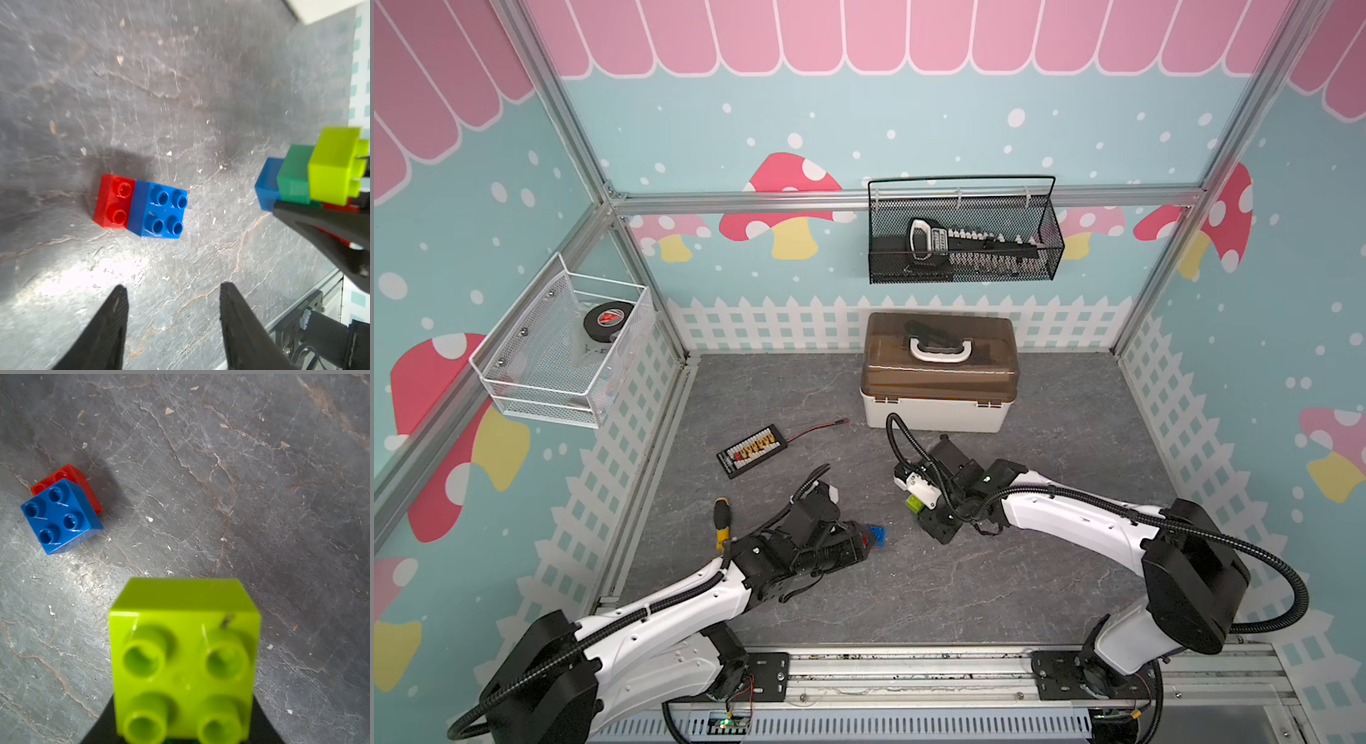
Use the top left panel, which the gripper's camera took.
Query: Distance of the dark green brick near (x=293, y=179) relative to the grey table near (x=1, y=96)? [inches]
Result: About 7.1 in
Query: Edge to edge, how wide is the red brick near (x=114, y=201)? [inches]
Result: About 0.9 in
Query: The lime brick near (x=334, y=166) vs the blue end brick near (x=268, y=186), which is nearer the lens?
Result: The lime brick
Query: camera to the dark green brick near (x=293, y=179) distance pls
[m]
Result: About 0.140 m
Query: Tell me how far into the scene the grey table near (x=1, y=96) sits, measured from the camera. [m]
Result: About 0.109 m
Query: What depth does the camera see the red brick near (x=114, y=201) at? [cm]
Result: About 13.0 cm
